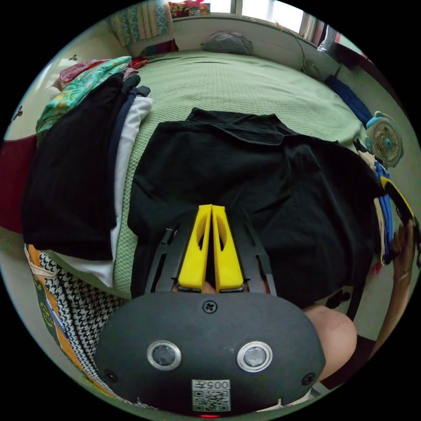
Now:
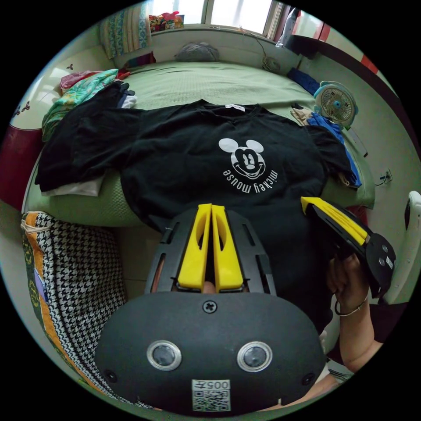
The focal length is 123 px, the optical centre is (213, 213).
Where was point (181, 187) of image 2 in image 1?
hidden
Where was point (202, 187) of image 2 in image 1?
hidden
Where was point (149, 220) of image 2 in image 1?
hidden
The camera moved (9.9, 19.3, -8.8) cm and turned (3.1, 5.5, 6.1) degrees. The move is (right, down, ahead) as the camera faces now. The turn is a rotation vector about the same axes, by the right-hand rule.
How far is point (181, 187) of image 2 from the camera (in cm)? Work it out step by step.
Match in image 1: hidden, so can't triangulate
Estimated depth ≈ 24.4 cm
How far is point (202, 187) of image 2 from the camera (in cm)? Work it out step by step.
Match in image 1: hidden, so can't triangulate
Estimated depth ≈ 24.8 cm
